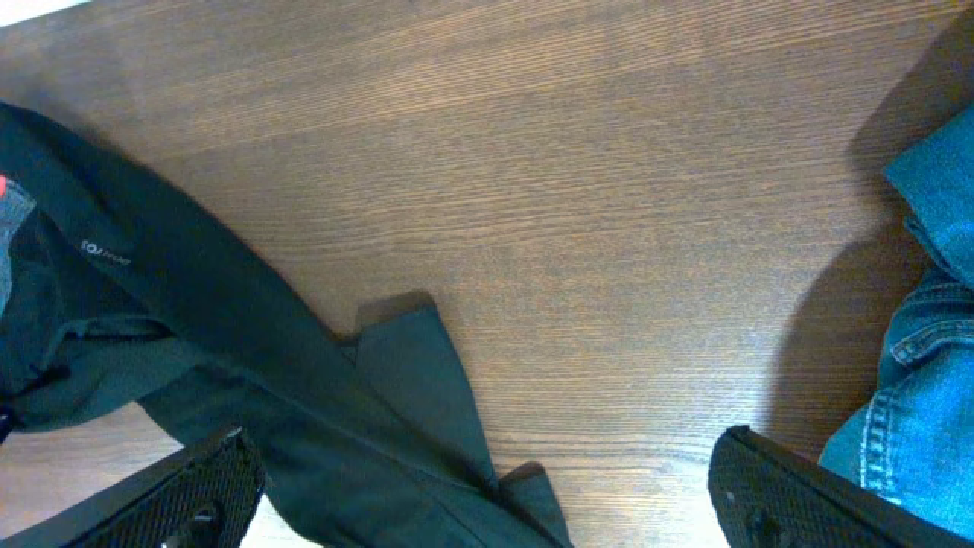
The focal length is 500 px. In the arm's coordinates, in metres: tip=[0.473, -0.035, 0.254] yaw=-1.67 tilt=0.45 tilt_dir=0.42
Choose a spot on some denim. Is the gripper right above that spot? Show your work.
Denim: at (901, 448)
Where the gripper would land: (570, 306)
Offset right in the picture: about 0.173 m
Offset up in the picture: about -0.060 m
Picture right, in the arm's axes = (cos(yaw), sin(yaw)) = (cos(-1.67), sin(-1.67)) = (-0.099, -0.995)
Picture up, in the arm's axes = (-sin(yaw), cos(yaw)) = (0.995, -0.099)
Move = offset right * picture right + offset up * picture up = 0.173 * (-0.099, -0.995) + (-0.060) * (0.995, -0.099) = (-0.077, -0.166) m
Goal = tip + move = (0.473, -0.035) + (-0.077, -0.166) = (0.396, -0.201) m
Distance to move = sqrt((-0.077)^2 + (-0.166)^2) = 0.183 m
Lined up (within 0.02 m)? 0.183 >= 0.02, so no
